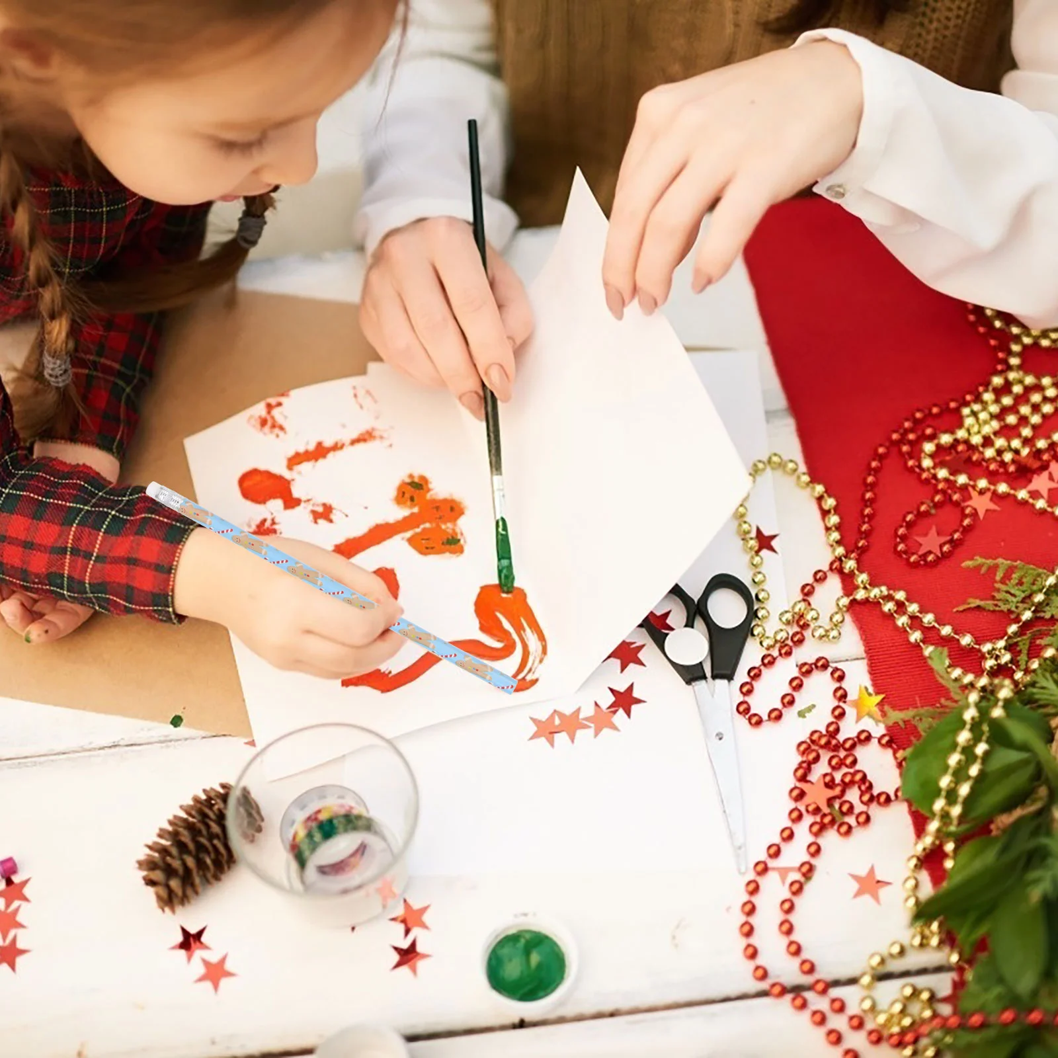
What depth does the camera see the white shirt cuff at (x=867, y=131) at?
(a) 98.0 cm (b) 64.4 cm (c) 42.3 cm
(b)
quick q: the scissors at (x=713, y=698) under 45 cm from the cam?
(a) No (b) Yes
(a)
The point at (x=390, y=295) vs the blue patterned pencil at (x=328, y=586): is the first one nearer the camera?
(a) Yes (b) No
(b)
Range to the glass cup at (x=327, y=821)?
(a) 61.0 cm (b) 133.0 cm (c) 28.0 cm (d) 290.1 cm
(a)
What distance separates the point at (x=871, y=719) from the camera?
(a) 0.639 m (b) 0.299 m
(a)
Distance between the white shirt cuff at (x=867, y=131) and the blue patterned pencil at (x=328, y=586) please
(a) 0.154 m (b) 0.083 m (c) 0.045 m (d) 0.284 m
(d)
